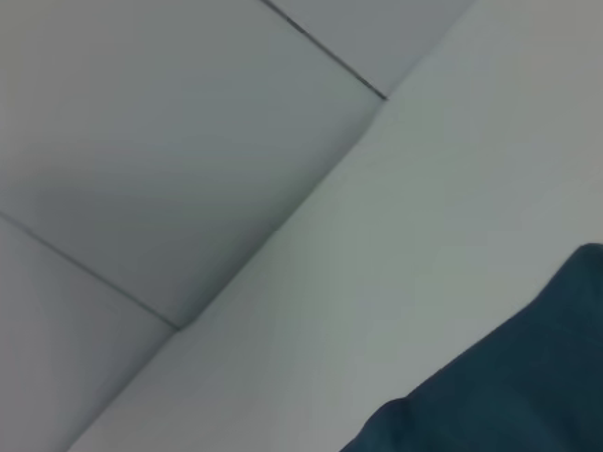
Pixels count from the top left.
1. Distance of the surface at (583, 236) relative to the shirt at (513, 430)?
around 4.8 inches
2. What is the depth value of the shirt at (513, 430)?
around 17.2 inches
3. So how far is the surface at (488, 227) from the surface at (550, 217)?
around 2.3 inches
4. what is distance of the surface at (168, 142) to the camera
around 35.7 inches
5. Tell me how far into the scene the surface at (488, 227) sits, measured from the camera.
around 22.6 inches
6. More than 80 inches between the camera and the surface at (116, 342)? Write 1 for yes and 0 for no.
0
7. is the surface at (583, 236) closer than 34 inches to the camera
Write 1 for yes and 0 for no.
1
